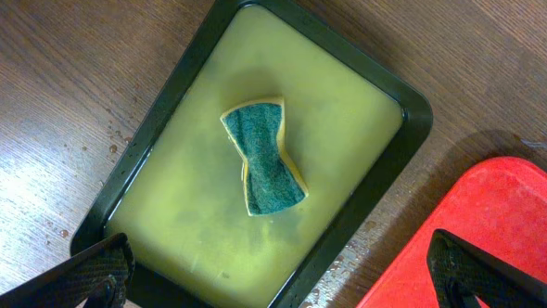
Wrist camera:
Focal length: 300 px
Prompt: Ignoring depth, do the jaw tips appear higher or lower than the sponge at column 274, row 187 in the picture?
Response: In the picture, the jaw tips appear lower than the sponge at column 274, row 187.

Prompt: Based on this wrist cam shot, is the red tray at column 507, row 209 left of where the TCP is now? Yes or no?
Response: no

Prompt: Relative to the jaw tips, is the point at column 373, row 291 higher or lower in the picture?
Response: In the picture, the point at column 373, row 291 appears lower than the jaw tips.

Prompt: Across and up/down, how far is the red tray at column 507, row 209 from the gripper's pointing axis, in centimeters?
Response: Move 21.3 cm right and 10.9 cm down.

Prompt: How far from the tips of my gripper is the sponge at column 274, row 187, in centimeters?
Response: 15.1 cm from the fingertips.

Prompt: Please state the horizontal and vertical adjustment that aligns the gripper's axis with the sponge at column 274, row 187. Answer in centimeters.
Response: Shift 0.6 cm left and 7.0 cm down.

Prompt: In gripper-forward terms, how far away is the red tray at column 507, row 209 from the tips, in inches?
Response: About 6.1 in.

